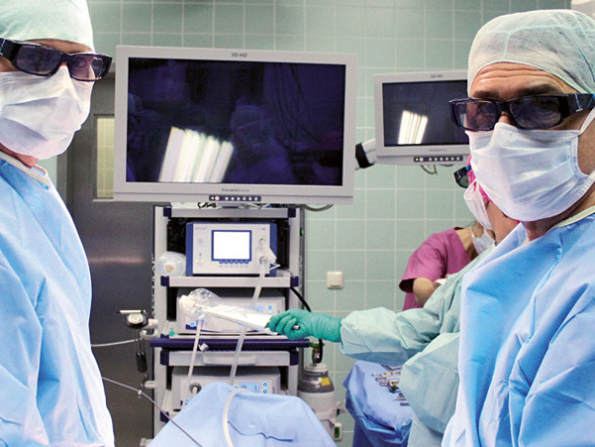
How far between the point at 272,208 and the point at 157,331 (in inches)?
23.5

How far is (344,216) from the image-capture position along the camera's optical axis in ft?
11.8

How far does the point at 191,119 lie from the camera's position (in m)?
2.09

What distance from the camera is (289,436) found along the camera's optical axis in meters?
1.87

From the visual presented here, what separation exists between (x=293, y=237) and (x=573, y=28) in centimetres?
141

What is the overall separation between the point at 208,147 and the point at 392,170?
1777mm

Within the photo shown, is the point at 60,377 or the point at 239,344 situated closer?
the point at 60,377

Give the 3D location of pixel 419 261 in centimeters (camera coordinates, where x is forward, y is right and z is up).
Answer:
(286, 56, -17)

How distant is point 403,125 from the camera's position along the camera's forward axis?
227 cm

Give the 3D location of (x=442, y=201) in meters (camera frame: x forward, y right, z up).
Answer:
(3.67, 0.85, 0.13)

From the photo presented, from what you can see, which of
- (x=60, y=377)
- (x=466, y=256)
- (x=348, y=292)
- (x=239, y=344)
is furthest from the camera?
(x=348, y=292)

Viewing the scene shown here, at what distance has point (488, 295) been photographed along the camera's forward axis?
108cm

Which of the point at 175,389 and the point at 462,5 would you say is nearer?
the point at 175,389

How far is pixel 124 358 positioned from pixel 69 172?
1151mm

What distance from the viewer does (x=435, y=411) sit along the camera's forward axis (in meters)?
1.56

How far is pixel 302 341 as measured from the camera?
212 centimetres

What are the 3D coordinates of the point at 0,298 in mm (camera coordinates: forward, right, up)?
(813, -405, -103)

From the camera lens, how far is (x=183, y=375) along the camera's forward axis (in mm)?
2164

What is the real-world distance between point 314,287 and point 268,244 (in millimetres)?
1449

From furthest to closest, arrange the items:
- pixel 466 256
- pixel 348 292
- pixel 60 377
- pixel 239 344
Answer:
1. pixel 348 292
2. pixel 466 256
3. pixel 239 344
4. pixel 60 377

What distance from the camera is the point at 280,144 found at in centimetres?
214

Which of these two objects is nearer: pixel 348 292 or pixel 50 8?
pixel 50 8

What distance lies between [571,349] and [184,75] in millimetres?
1574
